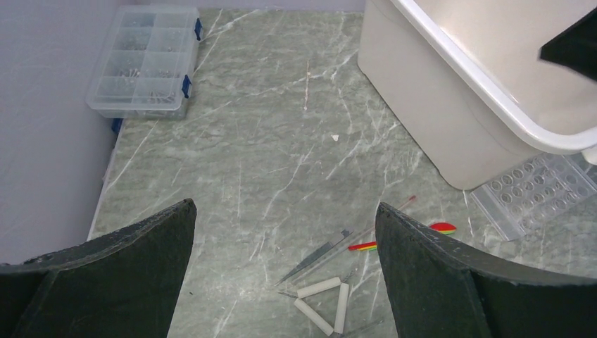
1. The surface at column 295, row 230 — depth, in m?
0.402m
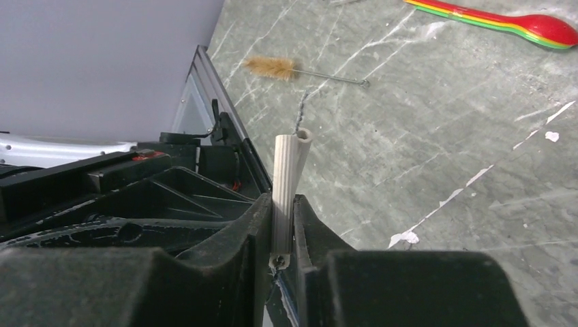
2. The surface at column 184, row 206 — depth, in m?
0.164m
